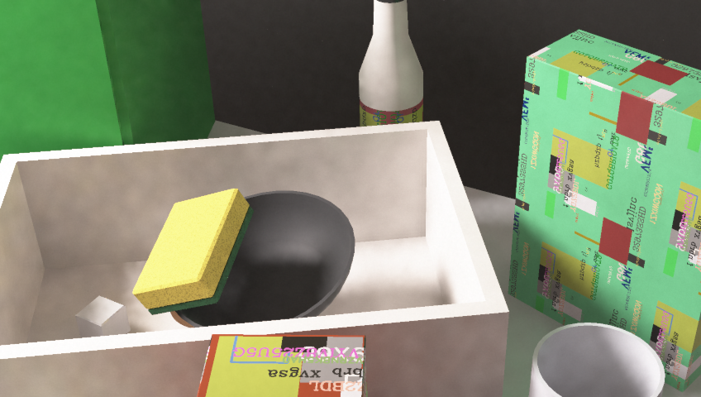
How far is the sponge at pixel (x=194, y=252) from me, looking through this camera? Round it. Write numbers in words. Seventy-two centimetres.
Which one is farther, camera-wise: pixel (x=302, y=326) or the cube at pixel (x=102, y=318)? The cube at pixel (x=102, y=318).
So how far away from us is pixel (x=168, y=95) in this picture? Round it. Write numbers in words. Ninety-four centimetres.
